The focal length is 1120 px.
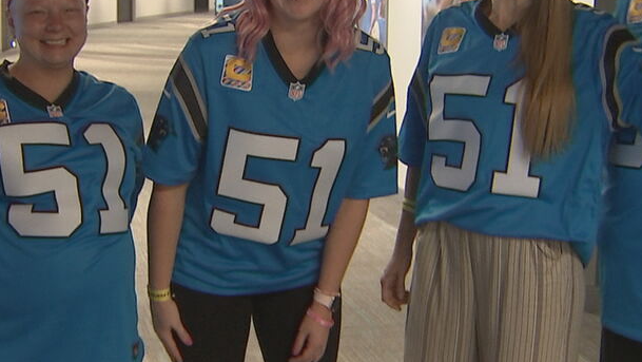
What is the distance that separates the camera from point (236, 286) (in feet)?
8.31

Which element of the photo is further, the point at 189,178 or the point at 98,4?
the point at 98,4

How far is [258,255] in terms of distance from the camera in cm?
251

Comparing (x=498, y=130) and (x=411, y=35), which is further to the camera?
(x=411, y=35)

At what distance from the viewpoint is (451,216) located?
243cm

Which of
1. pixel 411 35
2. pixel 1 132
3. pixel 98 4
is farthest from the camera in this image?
pixel 98 4

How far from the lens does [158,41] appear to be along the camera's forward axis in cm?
2501

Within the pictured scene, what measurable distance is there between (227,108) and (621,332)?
38.7 inches

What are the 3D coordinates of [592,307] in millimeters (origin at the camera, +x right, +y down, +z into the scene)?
(1298, 603, 5497)

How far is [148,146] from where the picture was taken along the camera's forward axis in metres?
2.48

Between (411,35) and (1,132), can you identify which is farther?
(411,35)

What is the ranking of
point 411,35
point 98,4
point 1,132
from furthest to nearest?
point 98,4
point 411,35
point 1,132

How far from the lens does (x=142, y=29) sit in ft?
101

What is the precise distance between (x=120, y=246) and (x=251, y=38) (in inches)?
21.2

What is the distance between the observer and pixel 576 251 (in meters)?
2.40

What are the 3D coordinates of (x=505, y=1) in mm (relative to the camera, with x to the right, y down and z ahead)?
(397, -387, 2430)

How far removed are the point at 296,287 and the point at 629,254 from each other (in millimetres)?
731

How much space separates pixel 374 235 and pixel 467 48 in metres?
4.64

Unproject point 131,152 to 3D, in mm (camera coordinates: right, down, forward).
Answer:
(-424, -63, 2470)

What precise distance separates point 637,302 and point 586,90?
0.46m

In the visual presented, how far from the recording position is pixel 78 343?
237 cm

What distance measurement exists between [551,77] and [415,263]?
52 cm

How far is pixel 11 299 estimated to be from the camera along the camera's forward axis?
2.33m
